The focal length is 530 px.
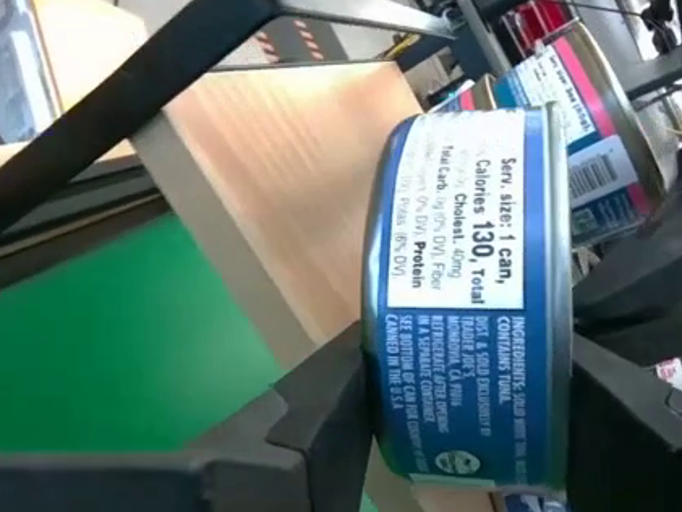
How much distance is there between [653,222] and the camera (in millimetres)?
128

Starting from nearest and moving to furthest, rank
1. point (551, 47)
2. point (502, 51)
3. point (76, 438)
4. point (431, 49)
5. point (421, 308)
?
point (421, 308) < point (551, 47) < point (76, 438) < point (431, 49) < point (502, 51)

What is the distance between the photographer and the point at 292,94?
16.1 centimetres

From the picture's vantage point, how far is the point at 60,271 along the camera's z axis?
24.7 centimetres

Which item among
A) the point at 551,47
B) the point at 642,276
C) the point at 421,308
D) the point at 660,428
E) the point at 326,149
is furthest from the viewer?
the point at 551,47

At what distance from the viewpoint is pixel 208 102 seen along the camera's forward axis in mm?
124

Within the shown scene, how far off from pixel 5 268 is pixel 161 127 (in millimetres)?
156

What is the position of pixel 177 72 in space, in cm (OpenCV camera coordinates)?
(-3.0, -3.5, 10.3)

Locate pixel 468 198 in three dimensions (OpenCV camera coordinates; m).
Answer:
(0.021, -0.009, 0.083)

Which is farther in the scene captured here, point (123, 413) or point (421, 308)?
point (123, 413)

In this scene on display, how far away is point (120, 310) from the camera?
0.262m

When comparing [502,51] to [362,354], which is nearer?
[362,354]

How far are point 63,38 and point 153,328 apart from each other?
1.115 m

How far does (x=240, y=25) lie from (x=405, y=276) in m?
0.054

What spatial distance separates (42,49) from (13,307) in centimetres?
107.7

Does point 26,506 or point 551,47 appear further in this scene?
point 551,47

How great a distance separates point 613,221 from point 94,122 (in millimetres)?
172

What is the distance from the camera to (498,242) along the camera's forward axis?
79mm

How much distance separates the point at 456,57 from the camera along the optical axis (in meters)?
0.918

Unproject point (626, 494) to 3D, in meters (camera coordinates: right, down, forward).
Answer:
(0.037, 0.032, 0.065)

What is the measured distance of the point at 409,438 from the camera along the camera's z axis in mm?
87

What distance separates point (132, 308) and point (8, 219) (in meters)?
0.140

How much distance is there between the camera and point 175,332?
28.1 centimetres
